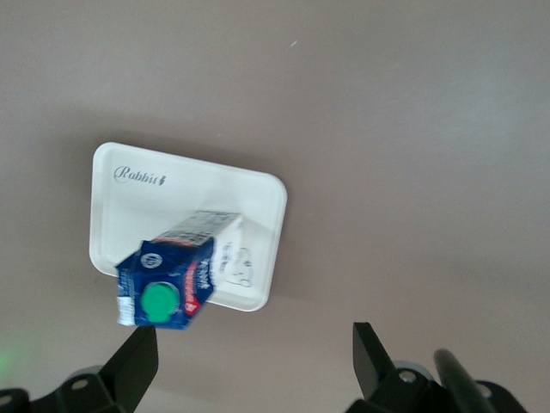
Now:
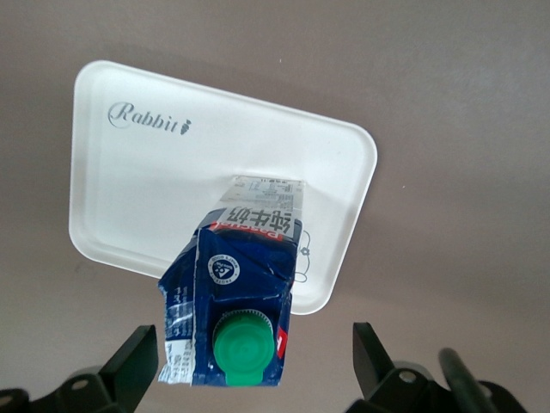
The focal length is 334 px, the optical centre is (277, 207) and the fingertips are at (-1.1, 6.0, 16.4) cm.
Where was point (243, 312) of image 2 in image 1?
[160, 283]
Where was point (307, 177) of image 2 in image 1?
[244, 211]
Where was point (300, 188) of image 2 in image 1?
[234, 218]
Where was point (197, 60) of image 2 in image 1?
[167, 138]
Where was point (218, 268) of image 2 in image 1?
[148, 260]
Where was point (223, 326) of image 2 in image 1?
[147, 289]
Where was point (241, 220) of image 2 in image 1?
[172, 236]
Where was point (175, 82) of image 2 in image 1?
[154, 153]
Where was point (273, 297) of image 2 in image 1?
[176, 275]
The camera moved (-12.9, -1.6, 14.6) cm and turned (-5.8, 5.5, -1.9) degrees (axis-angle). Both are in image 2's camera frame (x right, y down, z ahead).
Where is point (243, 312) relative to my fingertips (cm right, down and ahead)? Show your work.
Same point in image 1: (160, 283)
Lens distortion: small
Corrected for the turn = (160, 283) rotated by (5.8, -5.5, 1.9) degrees = (123, 246)
Parallax in x = 123 - 243 = -120 px
Pixels from centre = 123 - 277 = -154 px
Depth = (focal length * move right - pixels from centre * move ahead) / parallax = (334 * (-12.9) - (-154) * 14.6) / (-120) = (-4308.6 - (-2248.4)) / (-120) = -2060.2 / (-120) = 17.2 cm
Right of the camera = (x - centre x) * depth / focal length = (243 - 277) * 17.2 / 334 = -1.8 cm
Down from the camera = (y - centre y) * depth / focal length = (312 - 207) * 17.2 / 334 = 5.4 cm
Offset = (right, down, depth) - fingertips = (-1.8, 5.4, 17.2) - (-1.1, 6.0, 16.4) = (-0.7, -0.6, 0.8) cm
Is that point where the fingertips would close? maybe
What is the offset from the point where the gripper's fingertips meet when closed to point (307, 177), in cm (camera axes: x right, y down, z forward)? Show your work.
Same point in image 1: (244, 211)
Lens distortion: small
Corrected for the turn = (244, 211) rotated by (5.8, -5.5, 1.9) degrees = (211, 175)
Parallax in x = 211 - 307 = -96 px
Pixels from centre = 211 - 277 = -66 px
Depth = (focal length * move right - pixels from centre * move ahead) / parallax = (334 * (-12.9) - (-66) * 14.6) / (-96) = (-4308.6 - (-963.6)) / (-96) = -3345 / (-96) = 34.8 cm
Right of the camera = (x - centre x) * depth / focal length = (307 - 277) * 34.8 / 334 = 3.1 cm
Down from the camera = (y - centre y) * depth / focal length = (177 - 207) * 34.8 / 334 = -3.1 cm
Offset = (right, down, depth) - fingertips = (3.1, -3.1, 34.8) - (-1.1, 6.0, 16.4) = (4.2, -9.1, 18.4) cm
Is that point where the fingertips would close? no
